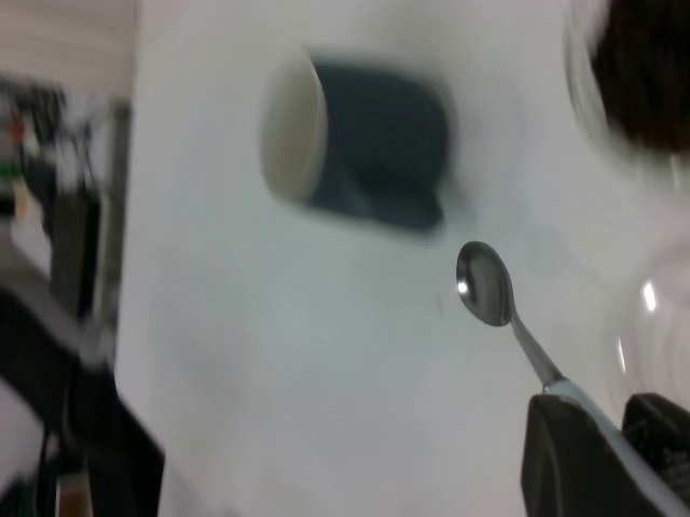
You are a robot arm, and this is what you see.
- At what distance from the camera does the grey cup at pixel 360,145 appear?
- Looks like 34.3 centimetres.
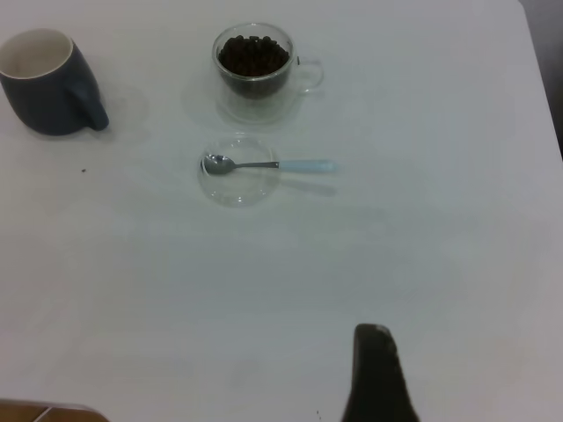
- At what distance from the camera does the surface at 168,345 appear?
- Looks like 47.3 centimetres.
